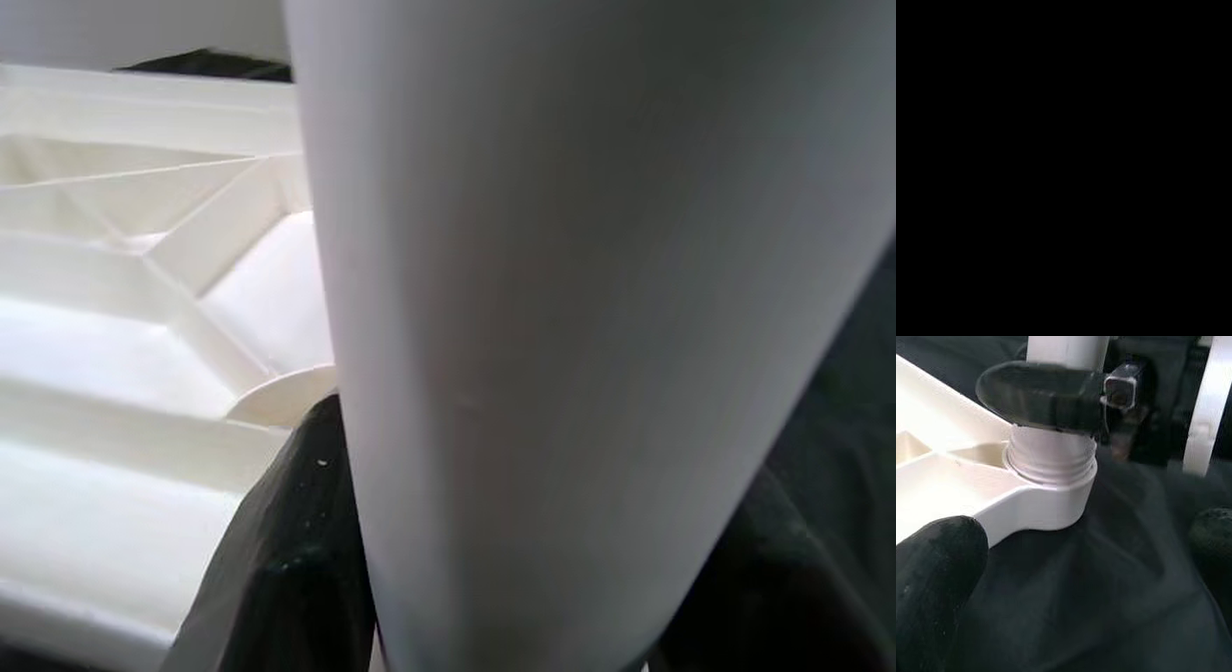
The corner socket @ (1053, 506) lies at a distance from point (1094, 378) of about 3 in.
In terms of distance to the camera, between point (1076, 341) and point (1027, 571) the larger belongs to point (1027, 571).
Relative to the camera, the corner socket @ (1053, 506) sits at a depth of 7 in.
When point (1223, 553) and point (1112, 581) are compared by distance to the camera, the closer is point (1223, 553).
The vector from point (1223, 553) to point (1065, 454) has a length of 4 in.
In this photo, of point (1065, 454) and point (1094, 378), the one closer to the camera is point (1094, 378).
